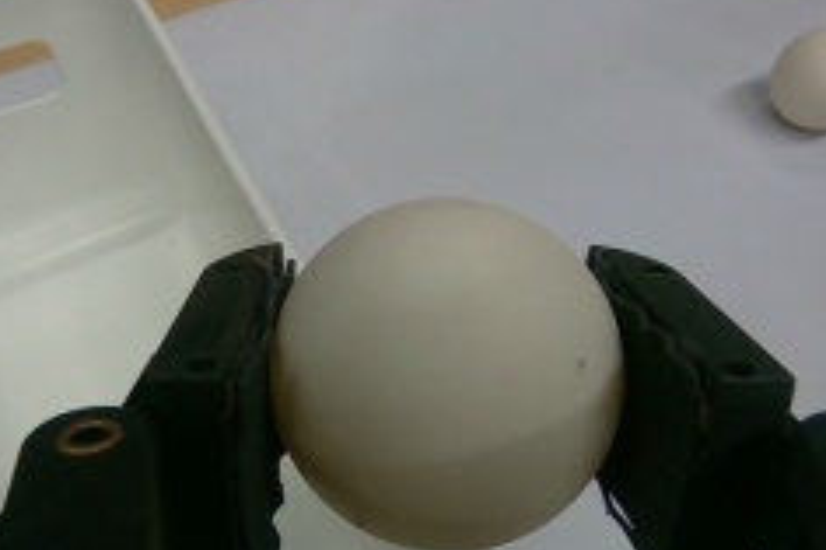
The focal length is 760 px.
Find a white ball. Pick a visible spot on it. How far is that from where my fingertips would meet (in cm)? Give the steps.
Where the fingertips would meet: at (428, 335), depth ≈ 11.4 cm
White ball: at (449, 345), depth ≈ 7.8 cm
Ahead = object depth - fingertip depth = 7.8 - 11.4 = -3.6 cm
Right of the fingertips ≈ -0.1 cm
Down from the fingertips ≈ -0.1 cm
Total distance = sqrt(ahead^2 + right^2 + down^2) = sqrt((-3.6)^2 + (-0.1)^2 + (-0.1)^2) = 3.6 cm
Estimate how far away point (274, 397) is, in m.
0.089
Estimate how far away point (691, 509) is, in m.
0.075
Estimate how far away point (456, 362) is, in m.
0.078
